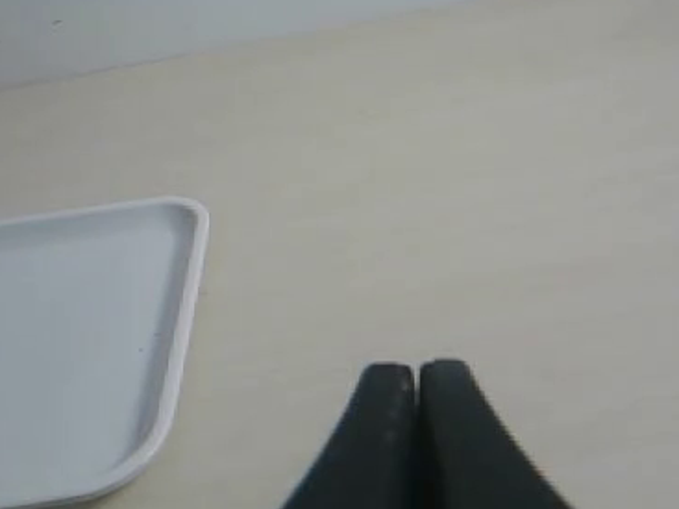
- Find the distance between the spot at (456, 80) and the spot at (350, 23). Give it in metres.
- I'd say 0.135m.
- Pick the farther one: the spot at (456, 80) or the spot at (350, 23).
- My answer is the spot at (350, 23).
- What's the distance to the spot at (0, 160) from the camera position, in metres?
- Maybe 0.593m.
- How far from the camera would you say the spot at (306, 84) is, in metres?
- Depth: 0.610m.
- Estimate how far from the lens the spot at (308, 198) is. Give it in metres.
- The depth is 0.497m.
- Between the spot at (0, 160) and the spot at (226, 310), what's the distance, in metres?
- It's about 0.242m.
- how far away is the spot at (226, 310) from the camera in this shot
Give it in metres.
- The camera is 0.434m from the spot at (226, 310).
